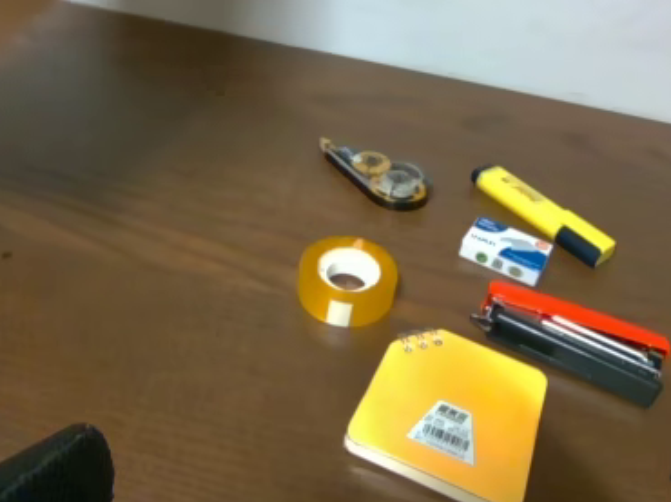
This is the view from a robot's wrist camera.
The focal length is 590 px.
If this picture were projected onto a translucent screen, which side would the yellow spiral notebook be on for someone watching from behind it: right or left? left
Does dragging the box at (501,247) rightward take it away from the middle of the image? yes
